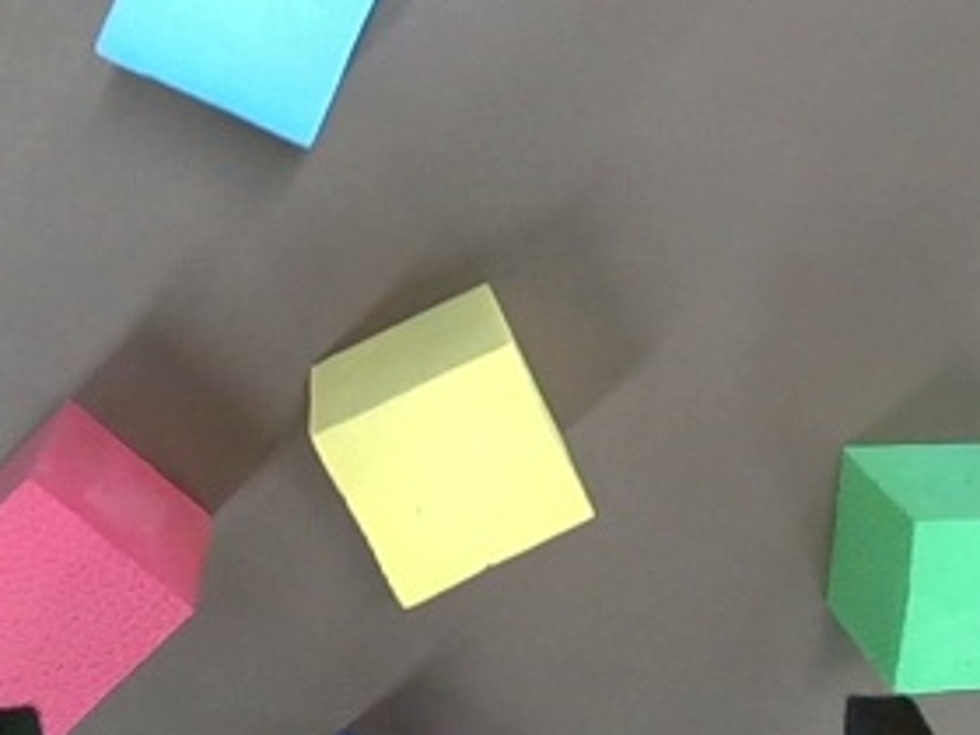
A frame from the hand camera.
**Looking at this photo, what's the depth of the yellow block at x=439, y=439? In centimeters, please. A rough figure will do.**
That's 38 cm.

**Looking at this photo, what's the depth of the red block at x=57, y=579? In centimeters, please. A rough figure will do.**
That's 37 cm.

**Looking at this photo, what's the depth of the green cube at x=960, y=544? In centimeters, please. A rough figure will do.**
That's 41 cm.

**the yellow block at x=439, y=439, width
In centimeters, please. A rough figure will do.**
It's about 6 cm across.

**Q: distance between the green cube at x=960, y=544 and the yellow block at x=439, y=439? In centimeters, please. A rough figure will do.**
That's roughly 17 cm.

